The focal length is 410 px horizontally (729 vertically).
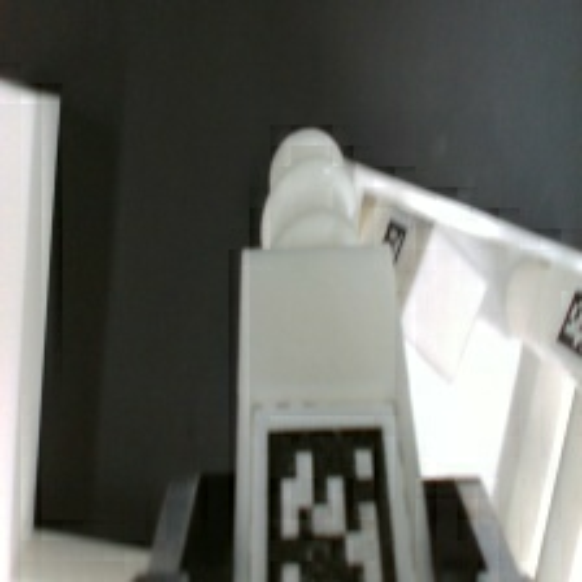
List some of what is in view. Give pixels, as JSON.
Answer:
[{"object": "held leg post", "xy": [318, 339]}]

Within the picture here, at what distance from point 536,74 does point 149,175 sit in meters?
0.245

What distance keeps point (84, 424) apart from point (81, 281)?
50 millimetres

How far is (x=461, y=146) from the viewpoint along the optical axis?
0.264 meters

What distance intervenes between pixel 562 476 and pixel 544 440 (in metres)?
0.019

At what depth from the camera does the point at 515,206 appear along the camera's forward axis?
0.274 meters

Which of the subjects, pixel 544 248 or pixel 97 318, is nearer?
pixel 97 318

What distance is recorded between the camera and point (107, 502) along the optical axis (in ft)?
0.842

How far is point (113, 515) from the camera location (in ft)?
0.848

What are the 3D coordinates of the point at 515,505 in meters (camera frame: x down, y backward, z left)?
(0.090, -0.302, -0.162)

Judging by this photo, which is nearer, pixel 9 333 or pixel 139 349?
pixel 9 333

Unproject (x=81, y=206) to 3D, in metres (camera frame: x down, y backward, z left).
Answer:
(-0.025, -0.233, 0.121)

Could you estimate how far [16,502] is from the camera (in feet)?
0.773

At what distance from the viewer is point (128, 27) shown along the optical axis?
22.6 cm

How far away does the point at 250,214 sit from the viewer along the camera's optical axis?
0.249 m

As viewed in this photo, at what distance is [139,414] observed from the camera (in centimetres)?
25.3

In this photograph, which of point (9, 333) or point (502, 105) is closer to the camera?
point (9, 333)

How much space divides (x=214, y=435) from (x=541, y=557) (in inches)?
9.70
